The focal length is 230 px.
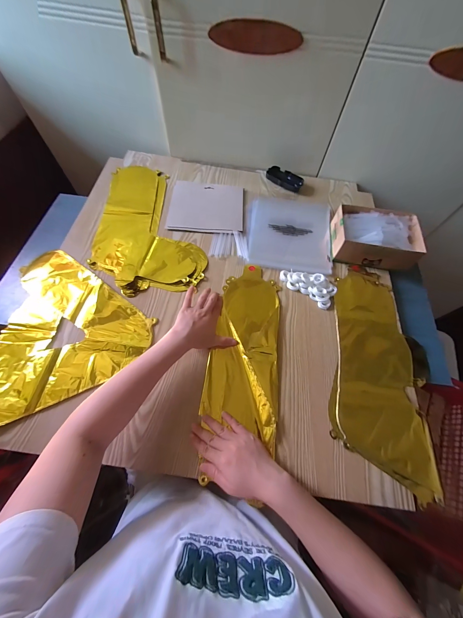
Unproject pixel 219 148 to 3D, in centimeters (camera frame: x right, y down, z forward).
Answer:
(-3.6, -48.6, 71.2)

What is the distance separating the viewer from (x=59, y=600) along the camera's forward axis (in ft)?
0.583

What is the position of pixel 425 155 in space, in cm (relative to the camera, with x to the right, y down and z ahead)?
(56.1, -44.3, 68.0)

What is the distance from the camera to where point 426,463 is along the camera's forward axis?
0.399 meters

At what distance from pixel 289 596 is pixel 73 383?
0.427m

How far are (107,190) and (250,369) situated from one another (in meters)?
0.633

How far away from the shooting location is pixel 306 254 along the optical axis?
592mm

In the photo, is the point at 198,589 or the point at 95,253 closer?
the point at 198,589

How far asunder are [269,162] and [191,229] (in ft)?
1.176

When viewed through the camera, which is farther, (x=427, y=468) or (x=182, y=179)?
(x=182, y=179)

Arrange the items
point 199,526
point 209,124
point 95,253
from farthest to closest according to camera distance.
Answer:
point 209,124 > point 95,253 > point 199,526

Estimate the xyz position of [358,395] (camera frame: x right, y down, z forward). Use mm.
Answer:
(238, 163, 440)

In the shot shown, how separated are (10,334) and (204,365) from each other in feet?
1.262

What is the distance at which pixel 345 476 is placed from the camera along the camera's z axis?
1.274ft

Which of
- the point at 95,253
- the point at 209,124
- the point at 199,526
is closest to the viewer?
the point at 199,526

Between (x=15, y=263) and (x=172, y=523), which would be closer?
(x=172, y=523)

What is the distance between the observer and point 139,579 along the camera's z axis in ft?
0.668

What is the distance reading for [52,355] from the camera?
0.452 m

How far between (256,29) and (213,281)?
0.536 m

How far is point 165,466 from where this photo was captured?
0.380 meters

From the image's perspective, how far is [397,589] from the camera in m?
0.286

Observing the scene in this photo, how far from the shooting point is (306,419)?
424 millimetres

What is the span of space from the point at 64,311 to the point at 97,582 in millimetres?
438
